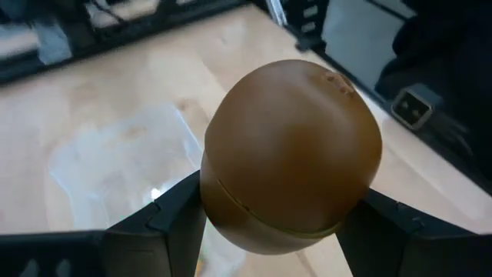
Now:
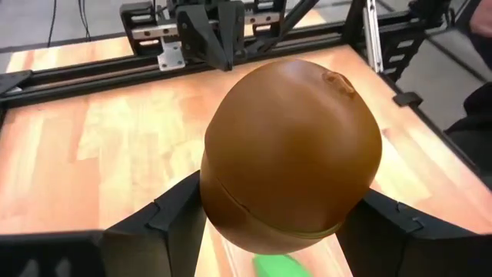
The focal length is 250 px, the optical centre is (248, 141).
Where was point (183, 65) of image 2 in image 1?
[69, 54]
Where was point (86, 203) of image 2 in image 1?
out of view
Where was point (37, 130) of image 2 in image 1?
out of view
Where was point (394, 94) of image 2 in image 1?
[296, 41]
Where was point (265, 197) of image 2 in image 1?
moved
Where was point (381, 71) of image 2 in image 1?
[285, 22]
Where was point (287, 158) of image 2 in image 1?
moved
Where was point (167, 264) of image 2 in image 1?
on the gripper
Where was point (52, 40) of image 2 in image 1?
out of view
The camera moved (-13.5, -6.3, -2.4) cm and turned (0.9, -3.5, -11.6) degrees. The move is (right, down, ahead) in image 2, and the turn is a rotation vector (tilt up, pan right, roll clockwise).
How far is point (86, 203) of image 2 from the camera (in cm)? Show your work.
Same point in image 1: out of view, so can't triangulate
Estimated depth ≈ 35.0 cm
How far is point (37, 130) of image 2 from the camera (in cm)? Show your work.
Same point in image 1: out of view, so can't triangulate
Estimated depth ≈ 42.3 cm
